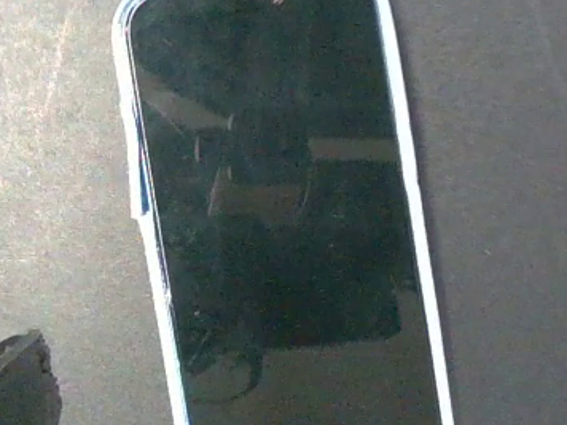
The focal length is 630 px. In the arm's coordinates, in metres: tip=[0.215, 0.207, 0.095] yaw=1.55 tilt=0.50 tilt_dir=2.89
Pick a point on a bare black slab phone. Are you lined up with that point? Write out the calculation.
Bare black slab phone: at (279, 210)
Spot straight below the gripper: (294, 279)
Offset right in the image ≈ -0.004 m
Offset up in the image ≈ 0.019 m
Image right, in the arm's axes = (cos(yaw), sin(yaw)) = (cos(1.55), sin(1.55)) = (0.021, 1.000)
Image up, in the arm's axes = (-sin(yaw), cos(yaw)) = (-1.000, 0.021)
Move = offset right * image right + offset up * image up = -0.004 * (0.021, 1.000) + 0.019 * (-1.000, 0.021) = (-0.019, -0.004) m
New position = tip + move = (0.215, 0.207) + (-0.019, -0.004) = (0.196, 0.203) m
Distance to move = sqrt((-0.019)^2 + (-0.004)^2) = 0.019 m
Lined up (within 0.02 m)? 0.019 < 0.02, so yes
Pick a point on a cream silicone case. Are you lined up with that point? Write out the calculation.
Cream silicone case: at (140, 196)
Spot straight below the gripper: (294, 279)
Offset right in the image ≈ -0.042 m
Offset up in the image ≈ 0.023 m
Image right, in the arm's axes = (cos(yaw), sin(yaw)) = (cos(1.55), sin(1.55)) = (0.021, 1.000)
Image up, in the arm's axes = (-sin(yaw), cos(yaw)) = (-1.000, 0.021)
Move = offset right * image right + offset up * image up = -0.042 * (0.021, 1.000) + 0.023 * (-1.000, 0.021) = (-0.024, -0.042) m
New position = tip + move = (0.215, 0.207) + (-0.024, -0.042) = (0.191, 0.165) m
Distance to move = sqrt((-0.024)^2 + (-0.042)^2) = 0.048 m
Lined up (within 0.02 m)? 0.048 >= 0.02, so no
